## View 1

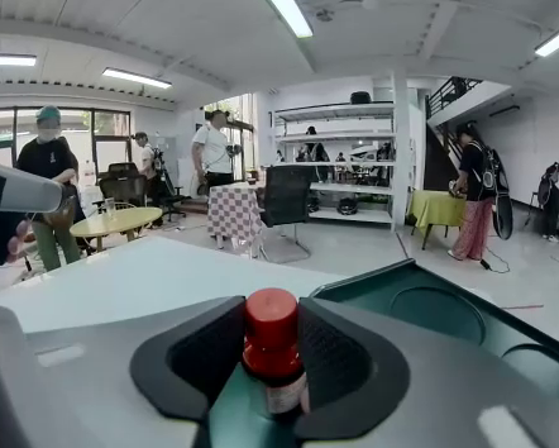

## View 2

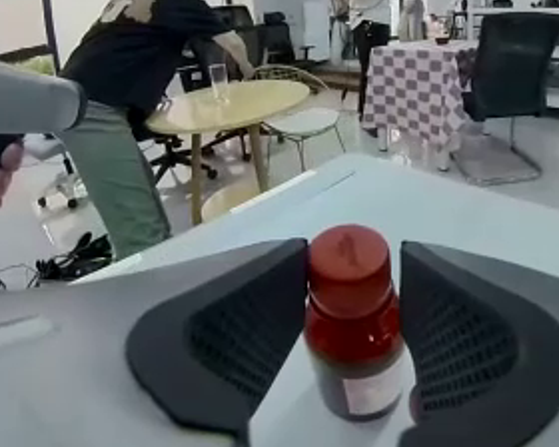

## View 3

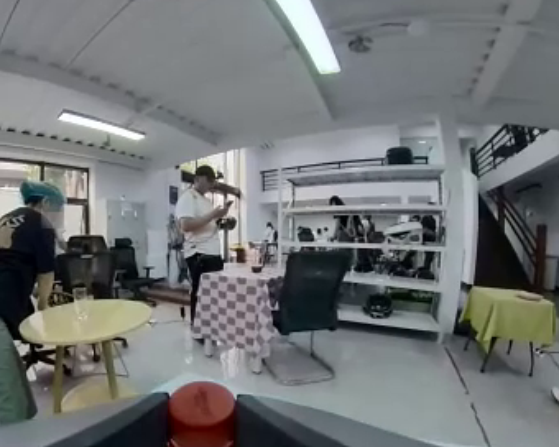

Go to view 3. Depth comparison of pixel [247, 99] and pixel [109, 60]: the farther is pixel [247, 99].
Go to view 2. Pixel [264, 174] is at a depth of 1.1 m.
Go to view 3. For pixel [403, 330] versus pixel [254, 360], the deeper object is pixel [403, 330].
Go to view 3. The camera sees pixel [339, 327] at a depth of 3.0 m.
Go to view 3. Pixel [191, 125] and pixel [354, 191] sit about 5.5 m from each other.
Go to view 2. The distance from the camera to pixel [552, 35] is 0.9 m.
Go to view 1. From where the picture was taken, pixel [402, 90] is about 2.4 m away.
